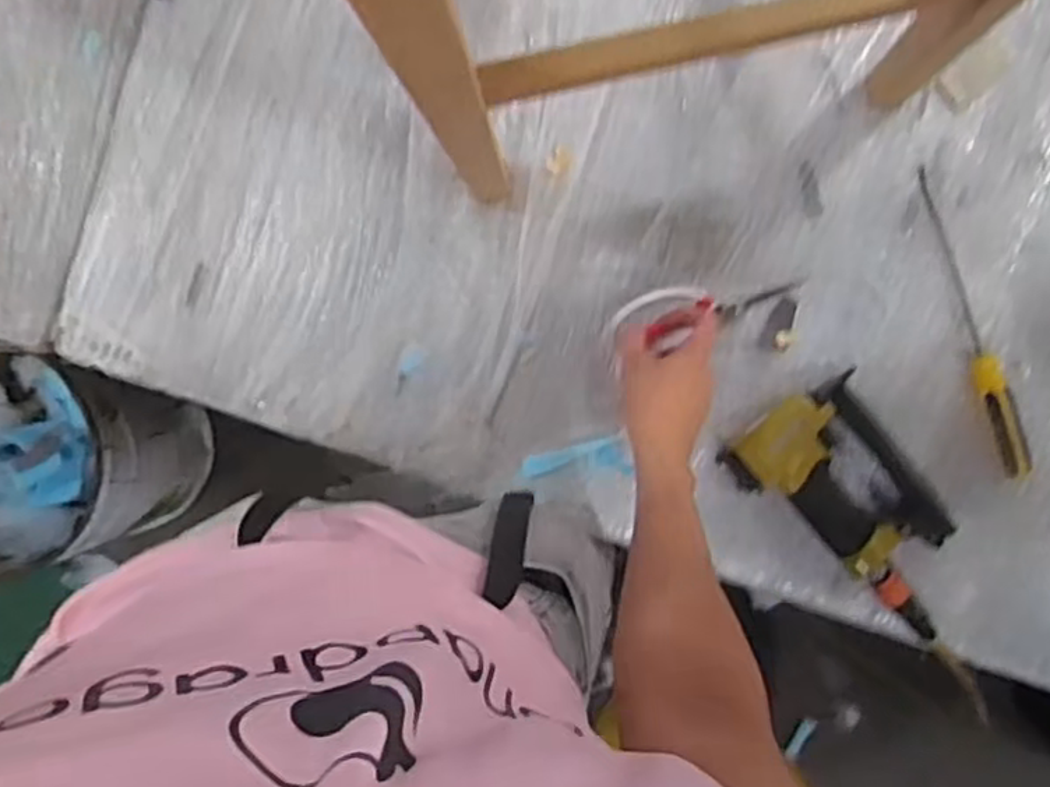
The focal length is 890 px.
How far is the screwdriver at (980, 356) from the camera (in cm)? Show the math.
Edges: (917, 178), (1028, 477)
Physical size across the view: about 28.5 cm
Size in pixels = sqrt((1028 - 917)^2 + (477 - 178)^2) = 319 px
Distance from the camera = focal length * physical size / size in pixels = 890 * 28.5 / 319 = 79.5 cm
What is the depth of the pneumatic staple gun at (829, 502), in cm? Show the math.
Edges: (763, 410), (938, 642)
Physical size across the view: about 26.1 cm
Size in pixels = sqrt((938 - 763)^2 + (642 - 410)^2) = 291 px
Distance from the camera = focal length * physical size / size in pixels = 890 * 26.1 / 291 = 79.8 cm
